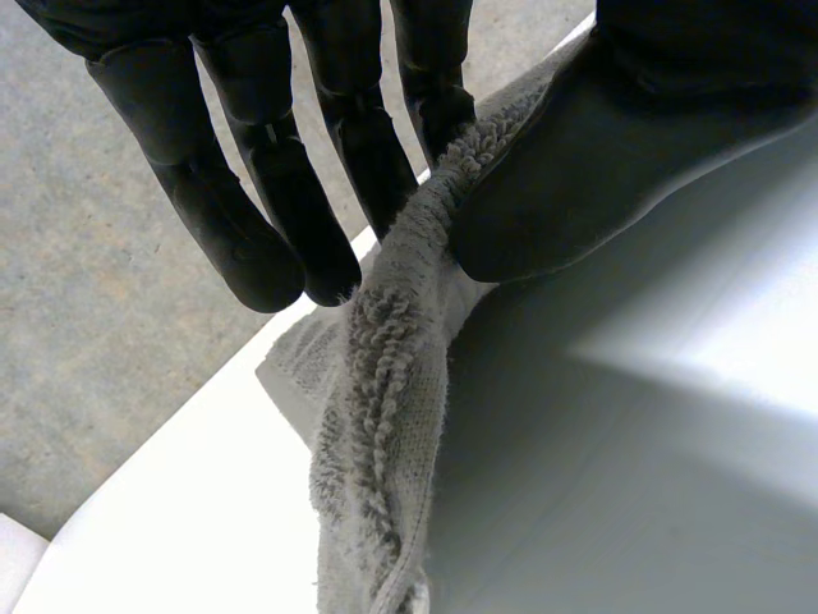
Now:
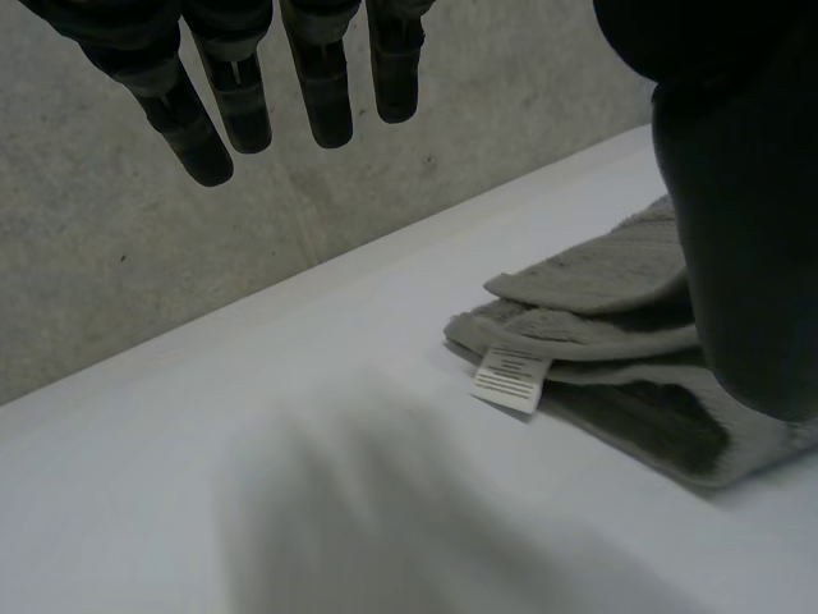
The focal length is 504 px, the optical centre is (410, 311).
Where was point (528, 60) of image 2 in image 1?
out of view
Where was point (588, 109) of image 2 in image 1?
out of view
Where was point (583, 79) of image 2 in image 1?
out of view
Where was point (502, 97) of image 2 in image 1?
out of view
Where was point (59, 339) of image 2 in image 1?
[191, 347]
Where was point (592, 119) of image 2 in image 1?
out of view
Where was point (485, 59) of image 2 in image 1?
out of view
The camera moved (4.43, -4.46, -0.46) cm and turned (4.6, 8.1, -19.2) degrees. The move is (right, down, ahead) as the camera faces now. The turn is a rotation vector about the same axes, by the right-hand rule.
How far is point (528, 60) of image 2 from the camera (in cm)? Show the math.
In image 1: out of view, so can't triangulate
Estimated depth ≈ 77.6 cm
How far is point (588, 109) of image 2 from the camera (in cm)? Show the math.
In image 1: out of view, so can't triangulate
Estimated depth ≈ 84.7 cm
